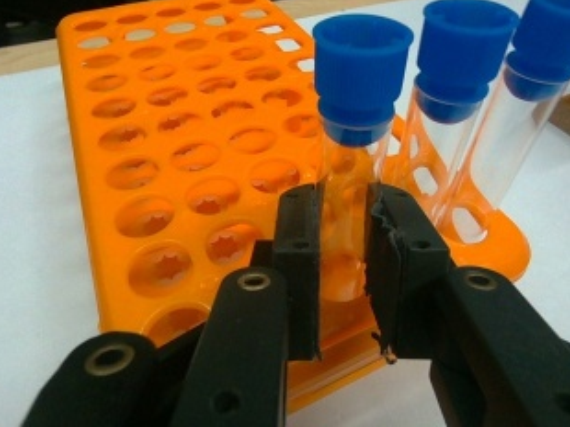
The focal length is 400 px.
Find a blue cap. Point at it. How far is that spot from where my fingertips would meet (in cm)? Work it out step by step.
Where the fingertips would meet: pixel (340, 213), depth ≈ 11.2 cm
Blue cap: pixel (363, 41), depth ≈ 6.0 cm
Ahead = object depth − fingertip depth = 6.0 − 11.2 = -5.2 cm
Right of the fingertips ≈ -0.1 cm
Down from the fingertips ≈ -2.7 cm
Straight-line distance = √(ahead² + right² + down²) = √((-5.2)² + (-0.1)² + (-2.7)²) = 5.9 cm
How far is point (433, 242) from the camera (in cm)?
7.4
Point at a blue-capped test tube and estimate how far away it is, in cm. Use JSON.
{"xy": [469, 24], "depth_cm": 7.3}
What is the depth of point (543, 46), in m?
0.079
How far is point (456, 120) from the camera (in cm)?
8.2
